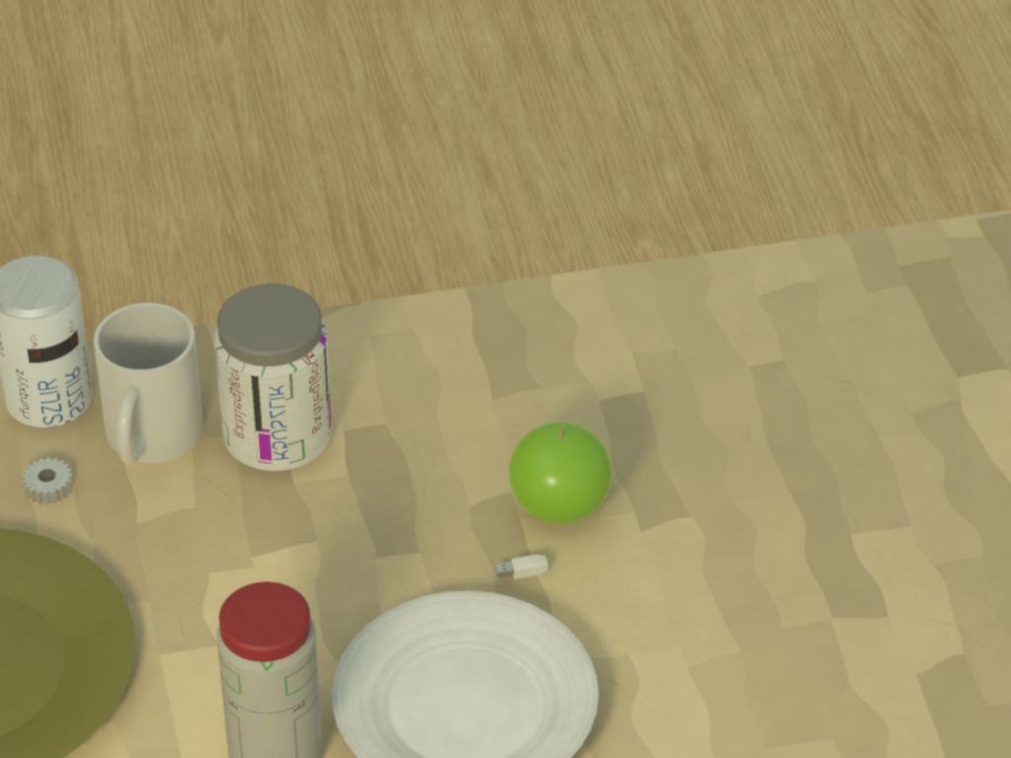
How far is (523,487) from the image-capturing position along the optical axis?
2113 mm

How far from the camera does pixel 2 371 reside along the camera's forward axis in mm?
2188

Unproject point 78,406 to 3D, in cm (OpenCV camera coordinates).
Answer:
(-32.0, 2.0, 220.9)

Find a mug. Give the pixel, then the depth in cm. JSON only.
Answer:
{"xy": [149, 382], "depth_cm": 213.0}

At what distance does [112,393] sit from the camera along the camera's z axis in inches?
84.62

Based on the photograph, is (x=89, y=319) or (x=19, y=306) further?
(x=89, y=319)

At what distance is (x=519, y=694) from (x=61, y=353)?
43.0 centimetres

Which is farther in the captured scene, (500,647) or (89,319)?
(89,319)

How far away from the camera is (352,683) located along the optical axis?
2.023 metres

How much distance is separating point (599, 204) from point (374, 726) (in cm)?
170.6

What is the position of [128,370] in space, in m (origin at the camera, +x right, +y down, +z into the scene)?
(-0.271, -0.006, 2.124)

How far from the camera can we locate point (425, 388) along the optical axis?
2.246 metres

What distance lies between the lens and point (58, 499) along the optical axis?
2161 millimetres

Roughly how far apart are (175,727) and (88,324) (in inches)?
59.90

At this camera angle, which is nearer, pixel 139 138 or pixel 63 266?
pixel 63 266

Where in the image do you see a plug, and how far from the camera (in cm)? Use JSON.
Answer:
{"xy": [522, 567], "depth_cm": 210.3}

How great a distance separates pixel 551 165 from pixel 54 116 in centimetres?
63.6

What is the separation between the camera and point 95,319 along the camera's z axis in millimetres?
3487

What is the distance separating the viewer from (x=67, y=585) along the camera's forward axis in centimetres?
208.9
